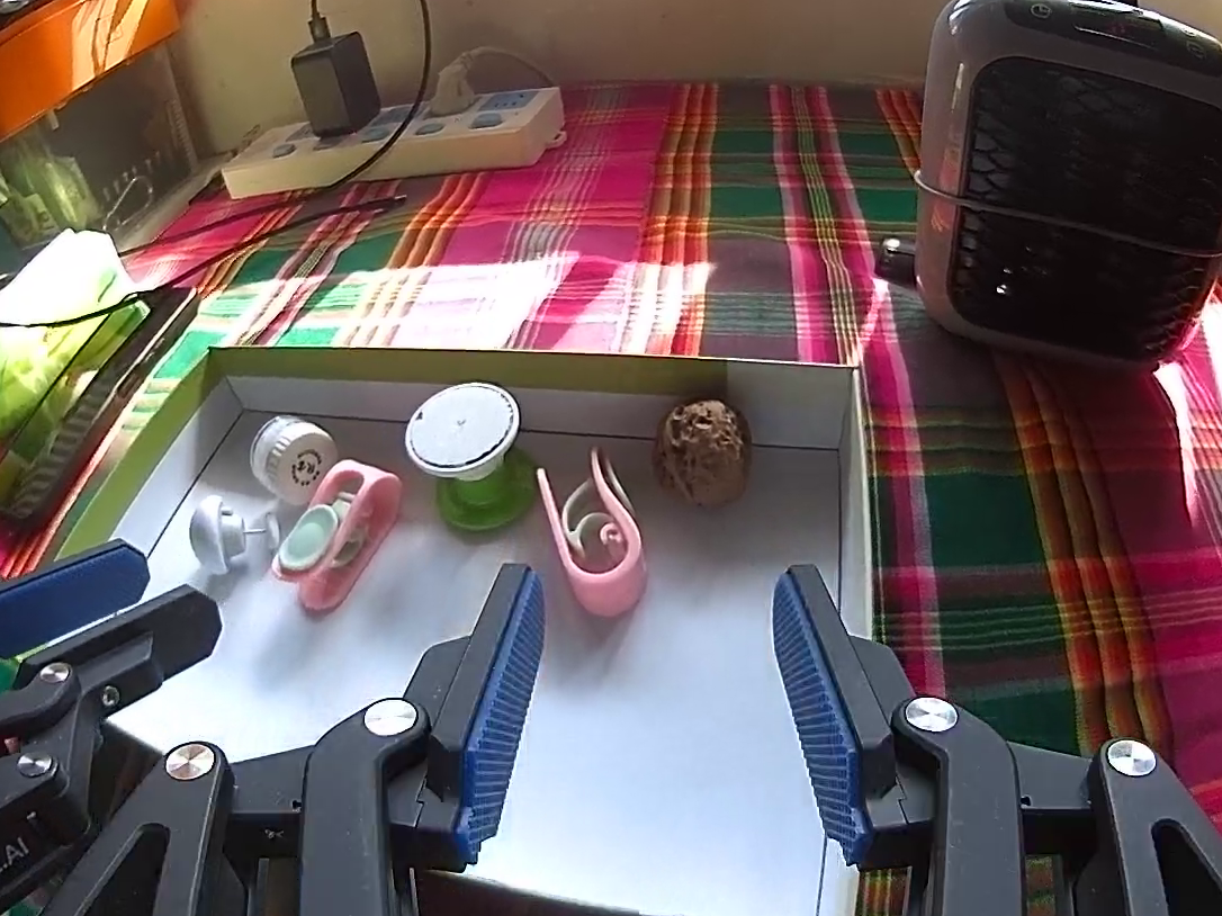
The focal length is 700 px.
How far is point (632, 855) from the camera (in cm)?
13.4
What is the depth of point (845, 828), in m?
0.070
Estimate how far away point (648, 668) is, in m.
0.168
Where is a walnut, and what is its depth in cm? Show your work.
Pixel: (703, 439)
Edges: (696, 504), (708, 399)
Span in pixels = sqrt((708 - 696)^2 + (504 - 399)^2) = 106 px
Real span: about 2.9 cm
Depth = focal length * real span / span in pixels = 700 * 2.9 / 106 = 19.2 cm
